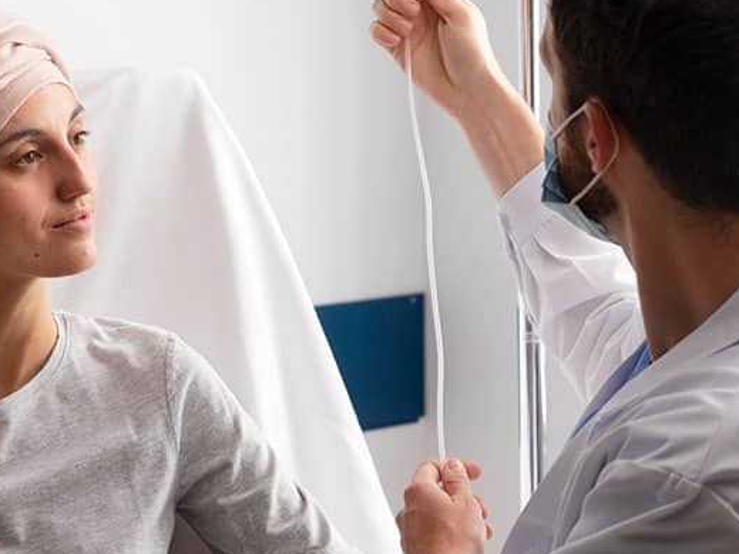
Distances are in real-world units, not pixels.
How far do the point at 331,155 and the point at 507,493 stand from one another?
73cm

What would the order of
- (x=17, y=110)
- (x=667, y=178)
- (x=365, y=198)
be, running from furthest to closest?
(x=365, y=198) → (x=17, y=110) → (x=667, y=178)

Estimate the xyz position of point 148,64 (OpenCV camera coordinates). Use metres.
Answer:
(-0.37, -0.36, 2.80)

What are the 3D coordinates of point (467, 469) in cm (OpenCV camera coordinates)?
(9, 18, 156)

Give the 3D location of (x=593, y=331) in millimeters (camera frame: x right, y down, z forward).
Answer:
(228, 56, 1725)

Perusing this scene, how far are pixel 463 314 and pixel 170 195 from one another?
47.6 inches

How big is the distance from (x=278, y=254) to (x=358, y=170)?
101cm

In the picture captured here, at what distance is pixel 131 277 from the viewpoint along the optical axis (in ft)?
6.81

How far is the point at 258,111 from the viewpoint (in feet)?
9.75

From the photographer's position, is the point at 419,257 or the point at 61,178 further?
the point at 419,257

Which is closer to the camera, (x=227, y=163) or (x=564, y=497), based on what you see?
(x=564, y=497)

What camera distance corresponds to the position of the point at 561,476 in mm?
1323

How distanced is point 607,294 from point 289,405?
0.52 m

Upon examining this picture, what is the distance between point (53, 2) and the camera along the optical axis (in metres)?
2.66

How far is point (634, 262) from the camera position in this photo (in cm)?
131

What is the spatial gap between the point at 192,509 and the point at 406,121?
1.48m

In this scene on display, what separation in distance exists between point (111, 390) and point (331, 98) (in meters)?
1.37

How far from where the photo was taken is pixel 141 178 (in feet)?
6.84

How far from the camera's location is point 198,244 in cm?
209

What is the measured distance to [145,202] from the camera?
2.09 metres

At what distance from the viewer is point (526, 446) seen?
2131 millimetres

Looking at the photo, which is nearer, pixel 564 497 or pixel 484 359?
pixel 564 497

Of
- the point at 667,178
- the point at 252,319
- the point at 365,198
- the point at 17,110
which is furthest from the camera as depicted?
the point at 365,198
